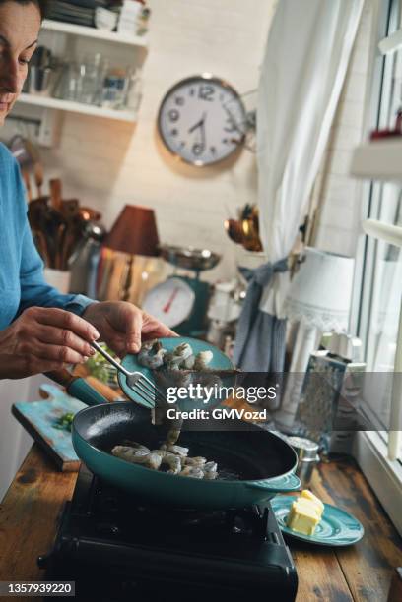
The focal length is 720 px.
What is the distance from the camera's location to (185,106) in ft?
10.8

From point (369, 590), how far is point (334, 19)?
1.63 meters

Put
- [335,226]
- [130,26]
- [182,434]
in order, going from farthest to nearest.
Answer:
1. [130,26]
2. [335,226]
3. [182,434]

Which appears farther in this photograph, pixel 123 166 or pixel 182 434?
pixel 123 166

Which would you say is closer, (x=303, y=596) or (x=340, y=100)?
(x=303, y=596)

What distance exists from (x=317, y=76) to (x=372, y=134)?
172cm

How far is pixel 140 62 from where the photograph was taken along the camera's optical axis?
333cm

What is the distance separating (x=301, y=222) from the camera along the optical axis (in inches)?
109

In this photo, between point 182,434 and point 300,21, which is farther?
point 300,21

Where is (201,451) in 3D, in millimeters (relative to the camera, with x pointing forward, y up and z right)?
(1292, -272, 1)

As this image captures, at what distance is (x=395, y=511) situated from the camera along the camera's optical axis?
1.50 metres

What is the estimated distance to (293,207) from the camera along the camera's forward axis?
7.63 feet

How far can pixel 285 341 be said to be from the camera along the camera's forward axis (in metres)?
2.40

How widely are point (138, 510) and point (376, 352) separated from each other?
1.28 meters

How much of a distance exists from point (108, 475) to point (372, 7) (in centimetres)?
186

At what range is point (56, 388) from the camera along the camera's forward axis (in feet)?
6.14

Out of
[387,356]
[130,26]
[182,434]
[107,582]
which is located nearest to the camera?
[107,582]

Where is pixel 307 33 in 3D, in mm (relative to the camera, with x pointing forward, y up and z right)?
(2199, 818, 327)

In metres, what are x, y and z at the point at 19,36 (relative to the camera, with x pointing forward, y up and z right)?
(1.27, 0.47, -0.32)

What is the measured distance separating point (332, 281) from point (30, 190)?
5.99 feet

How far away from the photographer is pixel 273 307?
2.36 m

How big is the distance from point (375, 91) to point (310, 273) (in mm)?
713

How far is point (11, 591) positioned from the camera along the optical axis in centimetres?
100
